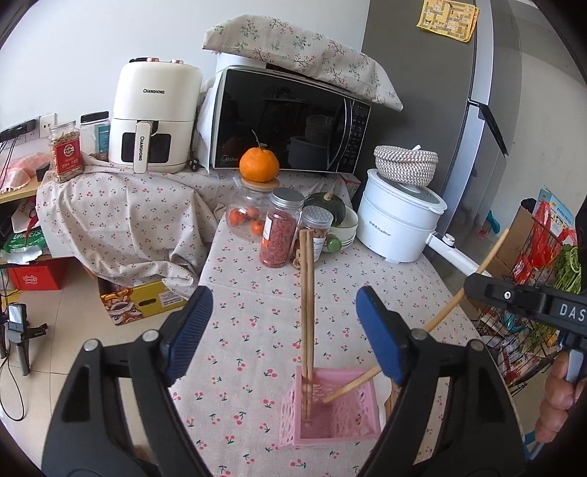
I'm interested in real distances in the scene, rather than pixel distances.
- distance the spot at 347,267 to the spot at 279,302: 7.6 in
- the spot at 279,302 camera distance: 14.2 in
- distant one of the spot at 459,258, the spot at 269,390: The spot at 459,258
